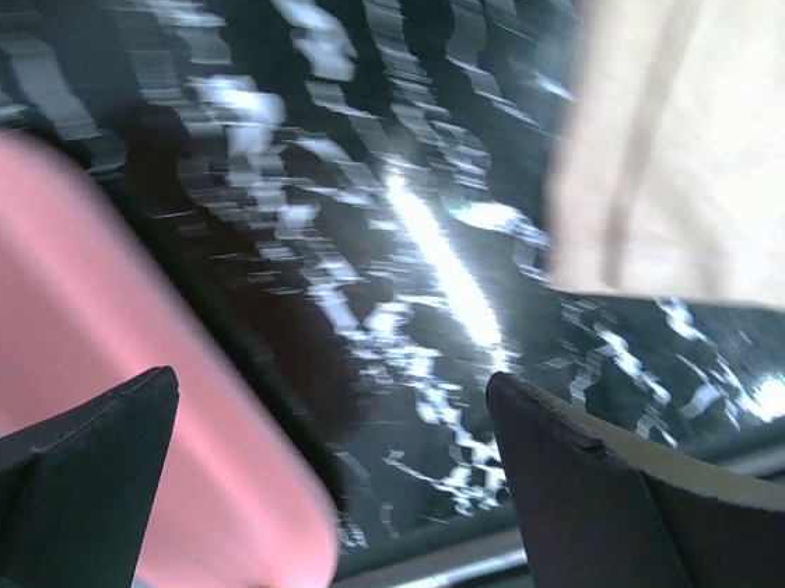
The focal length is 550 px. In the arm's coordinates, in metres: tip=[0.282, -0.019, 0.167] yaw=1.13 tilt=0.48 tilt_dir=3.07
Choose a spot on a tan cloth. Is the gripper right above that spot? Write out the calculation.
Tan cloth: pixel (668, 175)
Where the gripper would land: (392, 228)
Offset right in the image ≈ 0.127 m
Offset up in the image ≈ 0.037 m
Image right, in the arm's axes = (cos(yaw), sin(yaw)) = (cos(1.13), sin(1.13)) = (0.427, 0.904)
Image up, in the arm's axes = (-sin(yaw), cos(yaw)) = (-0.904, 0.427)
Move = offset right · image right + offset up · image up = 0.127 · (0.427, 0.904) + 0.037 · (-0.904, 0.427) = (0.021, 0.131) m
Target = tip + move = (0.282, -0.019) + (0.021, 0.131) = (0.303, 0.112) m
Length of the move = √(0.021² + 0.131²) = 0.133 m
Lined up (within 0.02 m)? 0.133 ≥ 0.02, so no
